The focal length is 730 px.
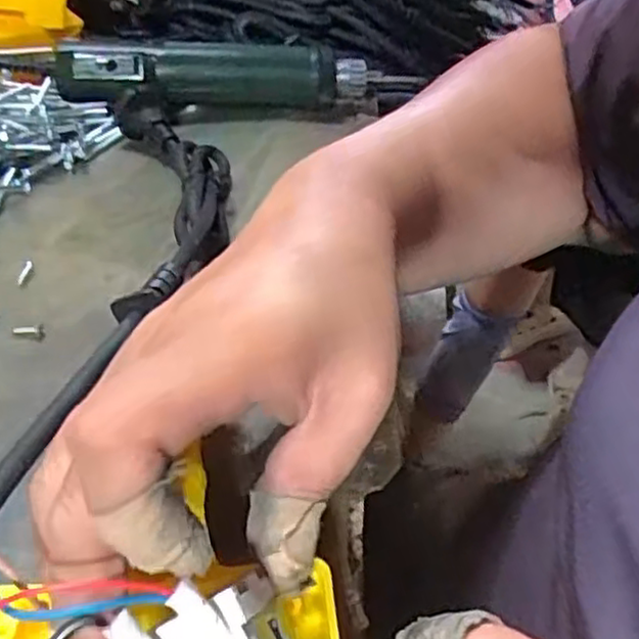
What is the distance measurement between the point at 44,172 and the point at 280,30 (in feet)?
0.718

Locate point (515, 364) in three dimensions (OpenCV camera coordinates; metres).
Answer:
(0.428, 0.098, 1.594)

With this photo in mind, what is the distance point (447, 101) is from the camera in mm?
309

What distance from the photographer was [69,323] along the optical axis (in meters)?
0.332

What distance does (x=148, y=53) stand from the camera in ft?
1.672

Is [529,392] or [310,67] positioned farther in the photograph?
[529,392]

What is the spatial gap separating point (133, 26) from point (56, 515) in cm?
54.7

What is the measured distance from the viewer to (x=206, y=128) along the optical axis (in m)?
0.507

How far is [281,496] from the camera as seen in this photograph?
0.193m

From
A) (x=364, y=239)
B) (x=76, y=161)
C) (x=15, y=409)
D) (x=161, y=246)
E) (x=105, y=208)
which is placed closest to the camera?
(x=364, y=239)

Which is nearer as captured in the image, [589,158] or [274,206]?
[274,206]

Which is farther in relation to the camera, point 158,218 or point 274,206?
point 158,218

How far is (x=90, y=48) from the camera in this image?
20.05 inches

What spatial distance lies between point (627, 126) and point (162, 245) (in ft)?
0.743

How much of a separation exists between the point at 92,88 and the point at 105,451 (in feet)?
1.364

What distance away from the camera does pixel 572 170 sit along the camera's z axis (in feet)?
1.071

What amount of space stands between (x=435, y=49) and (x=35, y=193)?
0.383m

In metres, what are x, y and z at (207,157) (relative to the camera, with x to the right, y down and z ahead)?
(-0.068, -0.098, 0.438)

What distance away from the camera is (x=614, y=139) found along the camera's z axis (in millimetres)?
311

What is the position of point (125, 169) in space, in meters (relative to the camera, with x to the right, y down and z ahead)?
(-0.123, -0.095, 0.457)

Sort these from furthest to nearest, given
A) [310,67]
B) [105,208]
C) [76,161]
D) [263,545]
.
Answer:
[310,67]
[76,161]
[105,208]
[263,545]

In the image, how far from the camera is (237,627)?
6.39 inches

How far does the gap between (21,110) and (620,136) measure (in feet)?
1.150
